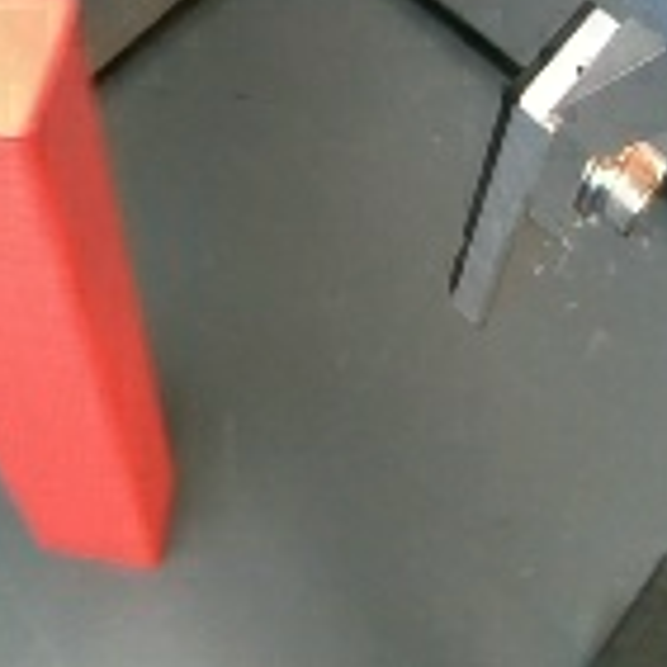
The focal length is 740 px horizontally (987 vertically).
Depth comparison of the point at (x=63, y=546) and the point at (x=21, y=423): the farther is the point at (x=63, y=546).
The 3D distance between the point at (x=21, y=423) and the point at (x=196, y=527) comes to 7.9 cm.
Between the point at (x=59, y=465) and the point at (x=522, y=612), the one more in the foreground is the point at (x=59, y=465).
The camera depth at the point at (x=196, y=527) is 24.0 cm.
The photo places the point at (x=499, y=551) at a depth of 24.4 cm.
